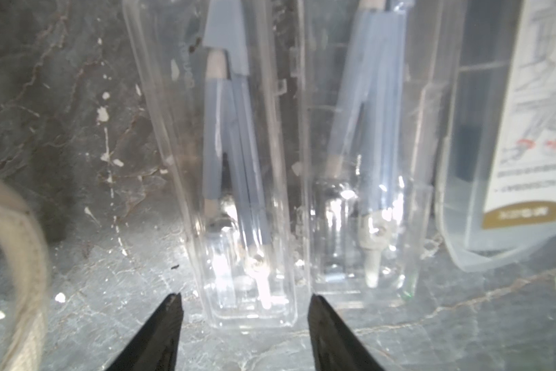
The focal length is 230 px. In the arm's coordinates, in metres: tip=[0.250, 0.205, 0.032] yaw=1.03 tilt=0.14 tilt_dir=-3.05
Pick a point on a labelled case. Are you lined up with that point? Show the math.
Labelled case: at (197, 15)
Going straight down, the gripper lands at: (255, 264)
Gap right in the image: about -0.022 m
Gap up in the image: about 0.101 m
Image right, in the arm's axes = (cos(yaw), sin(yaw)) = (cos(1.03), sin(1.03)) = (0.515, 0.857)
Image up, in the arm's axes = (-sin(yaw), cos(yaw)) = (-0.857, 0.515)
Move = gap right * image right + gap up * image up = -0.022 * (0.515, 0.857) + 0.101 * (-0.857, 0.515) = (-0.098, 0.033) m
Target = tip + move = (0.250, 0.205) + (-0.098, 0.033) = (0.152, 0.238) m
Length of the move = sqrt((-0.098)^2 + 0.033^2) = 0.103 m
Lined up (within 0.02 m)? 0.103 >= 0.02, so no
